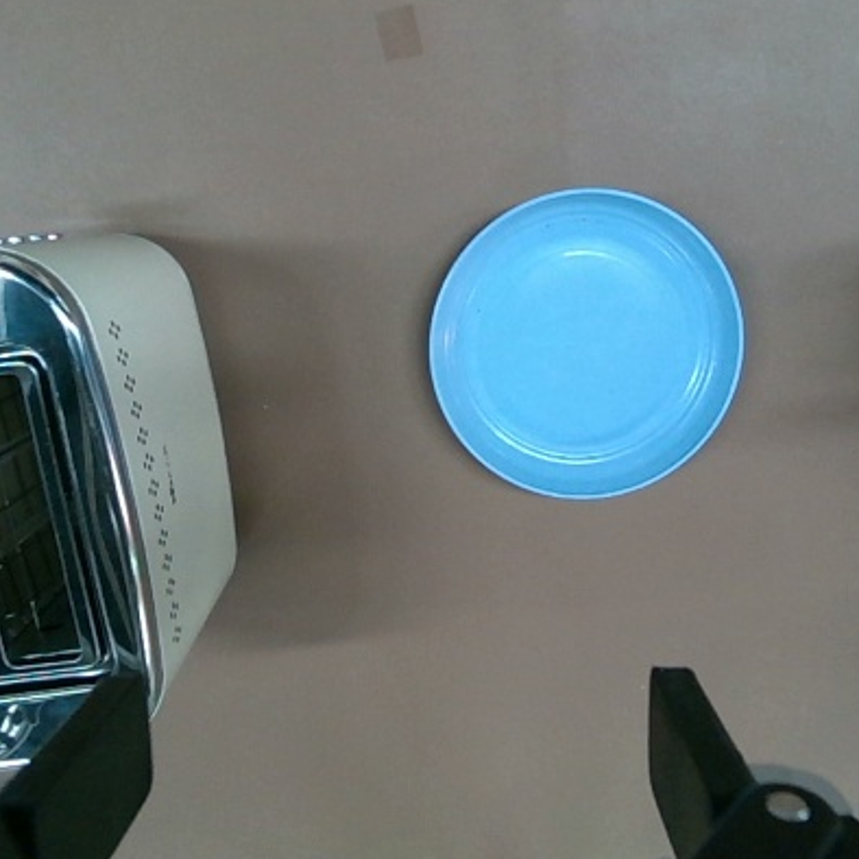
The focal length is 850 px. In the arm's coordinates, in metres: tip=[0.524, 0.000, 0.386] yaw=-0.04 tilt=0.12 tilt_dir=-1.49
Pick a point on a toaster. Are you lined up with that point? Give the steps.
Toaster: at (38, 363)
Spot straight below the gripper: (432, 340)
Error right in the image ≈ -0.168 m
Error up in the image ≈ 0.023 m (measured in the arm's xy plane; from this camera angle, the point appears below the landing spot)
Image right, in the arm's axes = (cos(yaw), sin(yaw)) = (cos(-0.04), sin(-0.04)) = (0.999, -0.040)
Image up, in the arm's axes = (-sin(yaw), cos(yaw)) = (0.040, 0.999)
Move = error right * image right + error up * image up = -0.168 * (0.999, -0.040) + 0.023 * (0.040, 0.999) = (-0.167, 0.030) m
Goal = tip + move = (0.524, 0.000) + (-0.167, 0.030) = (0.357, 0.030) m
Length of the move = sqrt((-0.167)^2 + 0.030^2) = 0.170 m
Lined up (within 0.02 m)? 0.170 >= 0.02, so no
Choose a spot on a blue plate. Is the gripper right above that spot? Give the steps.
Blue plate: at (589, 312)
Spot straight below the gripper: (432, 340)
Error right in the image ≈ 0.102 m
Error up in the image ≈ 0.013 m
Image right, in the arm's axes = (cos(yaw), sin(yaw)) = (cos(-0.04), sin(-0.04)) = (0.999, -0.040)
Image up, in the arm's axes = (-sin(yaw), cos(yaw)) = (0.040, 0.999)
Move = error right * image right + error up * image up = 0.102 * (0.999, -0.040) + 0.013 * (0.040, 0.999) = (0.102, 0.009) m
Goal = tip + move = (0.524, 0.000) + (0.102, 0.009) = (0.626, 0.009) m
Length of the move = sqrt(0.102^2 + 0.009^2) = 0.102 m
Lined up (within 0.02 m)? 0.102 >= 0.02, so no
